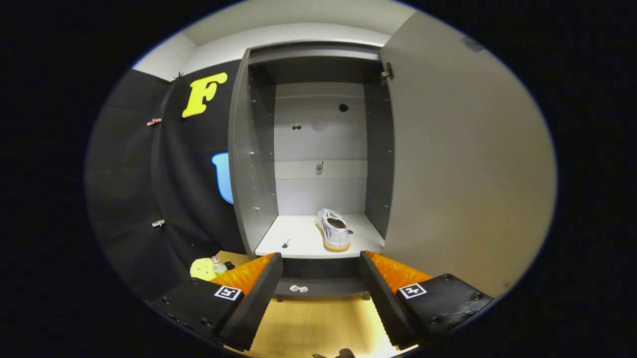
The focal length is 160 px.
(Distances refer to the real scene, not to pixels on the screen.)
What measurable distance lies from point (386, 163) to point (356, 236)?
0.848ft

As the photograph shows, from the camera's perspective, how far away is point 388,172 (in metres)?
0.410

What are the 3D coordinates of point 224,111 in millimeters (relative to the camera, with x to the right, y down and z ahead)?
(-489, -424, 620)

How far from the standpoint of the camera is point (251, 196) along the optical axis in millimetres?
379

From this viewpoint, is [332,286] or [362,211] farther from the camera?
[362,211]

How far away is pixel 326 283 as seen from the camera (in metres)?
0.438

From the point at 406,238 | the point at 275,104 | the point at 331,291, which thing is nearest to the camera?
the point at 406,238

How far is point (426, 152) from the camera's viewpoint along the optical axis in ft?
0.758

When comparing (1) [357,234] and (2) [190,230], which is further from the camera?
(2) [190,230]

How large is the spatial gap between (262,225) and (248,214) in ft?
0.322

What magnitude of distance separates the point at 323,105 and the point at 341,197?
41.9 centimetres

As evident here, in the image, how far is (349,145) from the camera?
59.1 cm

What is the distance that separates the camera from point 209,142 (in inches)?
25.45

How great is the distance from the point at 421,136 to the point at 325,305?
2.084 ft

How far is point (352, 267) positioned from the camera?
1.679ft

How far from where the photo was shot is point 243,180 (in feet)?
1.097

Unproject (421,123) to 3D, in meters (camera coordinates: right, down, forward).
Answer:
(0.173, -0.124, 0.228)

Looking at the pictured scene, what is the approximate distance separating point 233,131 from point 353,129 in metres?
0.441

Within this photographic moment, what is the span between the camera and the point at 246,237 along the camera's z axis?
1.075 ft

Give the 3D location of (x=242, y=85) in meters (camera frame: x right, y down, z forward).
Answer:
(-0.179, -0.254, 0.262)

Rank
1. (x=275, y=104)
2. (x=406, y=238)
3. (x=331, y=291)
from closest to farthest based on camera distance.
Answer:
(x=406, y=238) < (x=331, y=291) < (x=275, y=104)

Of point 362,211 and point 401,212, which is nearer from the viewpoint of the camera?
point 401,212

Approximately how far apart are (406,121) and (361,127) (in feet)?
1.057
